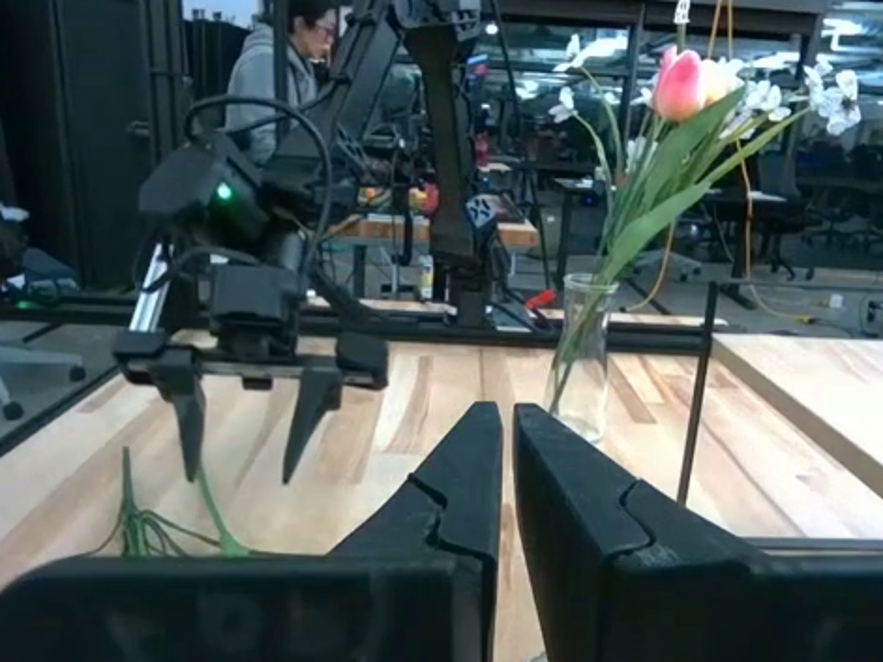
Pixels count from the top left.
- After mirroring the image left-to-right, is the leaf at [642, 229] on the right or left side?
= left
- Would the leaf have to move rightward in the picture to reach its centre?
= no
